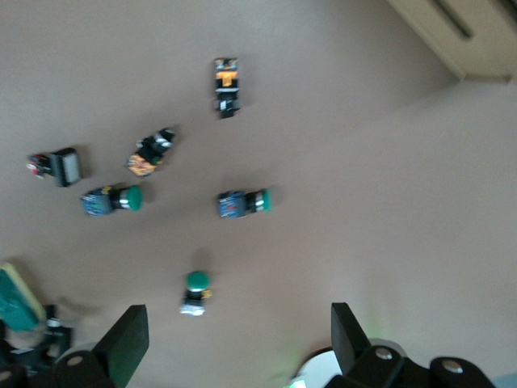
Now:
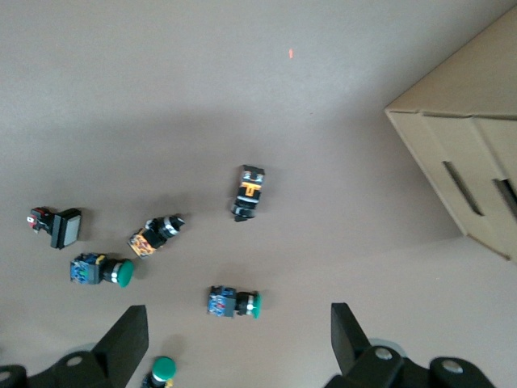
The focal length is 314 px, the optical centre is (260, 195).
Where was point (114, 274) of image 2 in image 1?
[124, 200]
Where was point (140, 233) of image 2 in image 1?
[135, 152]
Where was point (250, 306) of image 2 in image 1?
[260, 202]
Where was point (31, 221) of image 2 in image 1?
[32, 167]
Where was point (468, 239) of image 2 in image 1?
[466, 82]
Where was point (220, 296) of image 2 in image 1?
[229, 198]
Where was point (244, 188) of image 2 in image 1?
[220, 80]
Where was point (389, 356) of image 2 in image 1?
on the gripper
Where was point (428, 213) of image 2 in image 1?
[419, 64]
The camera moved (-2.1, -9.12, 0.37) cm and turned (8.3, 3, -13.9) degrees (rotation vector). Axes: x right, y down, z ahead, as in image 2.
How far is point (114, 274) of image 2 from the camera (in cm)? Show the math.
Same point in image 1: (124, 200)
Lens distortion: small
With the camera's turn undone = (124, 200) rotated by (-8.3, -3, 13.9) degrees = (101, 210)
Parallax in y = 210 - 274 = -64 px
Pixels from centre = 210 - 195 = 15 px
Depth = (focal length * move down - pixels from centre * move ahead) / parallax = (314 * (-9.12) - 15 * 0.37) / (-64) = (-2863.68 - 5.55) / (-64) = -2869.23 / (-64) = 44.8 cm
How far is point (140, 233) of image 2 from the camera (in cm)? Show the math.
Same point in image 1: (135, 152)
Lens distortion: small
With the camera's turn undone = (135, 152) rotated by (-8.3, -3, 13.9) degrees = (127, 166)
Parallax in y = 166 - 233 = -67 px
Pixels from centre = 166 - 195 = -29 px
Depth = (focal length * move down - pixels from centre * move ahead) / parallax = (314 * (-9.12) - (-29) * 0.37) / (-67) = (-2863.68 - (-10.73)) / (-67) = -2852.95 / (-67) = 42.6 cm
